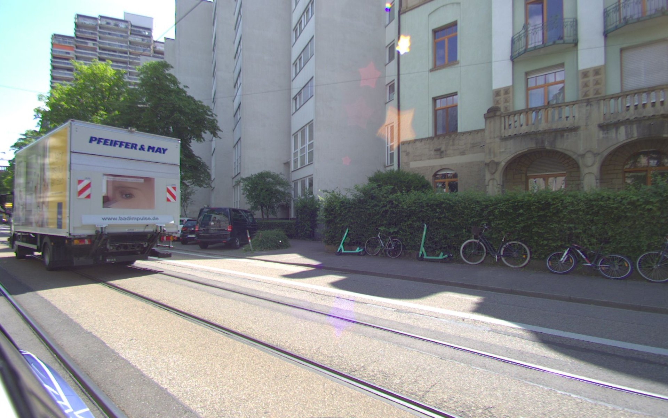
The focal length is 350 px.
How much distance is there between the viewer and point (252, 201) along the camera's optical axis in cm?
2463

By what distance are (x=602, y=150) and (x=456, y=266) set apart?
6720 millimetres

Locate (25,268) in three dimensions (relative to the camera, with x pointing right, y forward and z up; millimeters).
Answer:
(-8615, 9851, -1679)

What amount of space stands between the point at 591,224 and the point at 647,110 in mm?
5196

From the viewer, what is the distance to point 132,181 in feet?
25.1

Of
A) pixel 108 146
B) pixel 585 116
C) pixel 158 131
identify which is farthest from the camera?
pixel 585 116

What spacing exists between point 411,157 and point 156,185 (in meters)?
13.3

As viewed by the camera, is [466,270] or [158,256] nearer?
[158,256]

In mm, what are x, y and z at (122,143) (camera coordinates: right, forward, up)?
(-4482, 7526, 1359)

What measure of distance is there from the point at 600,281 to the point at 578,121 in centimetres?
662

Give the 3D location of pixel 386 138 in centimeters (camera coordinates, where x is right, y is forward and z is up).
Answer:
(422, 2530, 493)

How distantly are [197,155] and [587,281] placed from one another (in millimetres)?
9740

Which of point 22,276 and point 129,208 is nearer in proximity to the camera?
point 129,208

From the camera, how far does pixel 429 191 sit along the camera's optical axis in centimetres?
1201

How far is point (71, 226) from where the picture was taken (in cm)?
747

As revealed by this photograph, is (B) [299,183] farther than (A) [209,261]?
Yes

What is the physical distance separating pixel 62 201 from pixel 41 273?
222cm

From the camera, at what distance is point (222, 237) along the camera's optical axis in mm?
15791

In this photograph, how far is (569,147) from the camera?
12.1 metres

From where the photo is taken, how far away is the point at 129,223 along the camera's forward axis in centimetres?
751

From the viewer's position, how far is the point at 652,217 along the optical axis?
7.73 metres

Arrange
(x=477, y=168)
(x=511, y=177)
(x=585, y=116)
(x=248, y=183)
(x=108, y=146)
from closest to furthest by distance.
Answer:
(x=108, y=146)
(x=585, y=116)
(x=511, y=177)
(x=477, y=168)
(x=248, y=183)

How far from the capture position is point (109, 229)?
24.0ft
